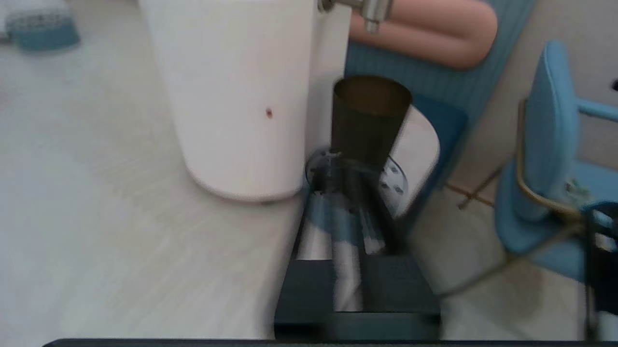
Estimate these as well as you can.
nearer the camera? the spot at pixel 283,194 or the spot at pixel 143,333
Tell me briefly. It looks like the spot at pixel 143,333 is nearer.
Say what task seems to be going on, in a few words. Placing or picking up a cup under a dispenser spout.
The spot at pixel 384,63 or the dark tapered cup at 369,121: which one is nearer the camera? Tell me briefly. The dark tapered cup at 369,121 is nearer.
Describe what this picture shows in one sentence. A black gripper reaches toward a dark tapered cup standing under the spout of a large white container on a pale surface, with blue seating in the background.
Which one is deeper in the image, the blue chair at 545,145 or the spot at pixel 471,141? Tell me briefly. Probably the spot at pixel 471,141.
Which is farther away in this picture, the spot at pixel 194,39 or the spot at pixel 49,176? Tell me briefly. The spot at pixel 49,176 is further away.
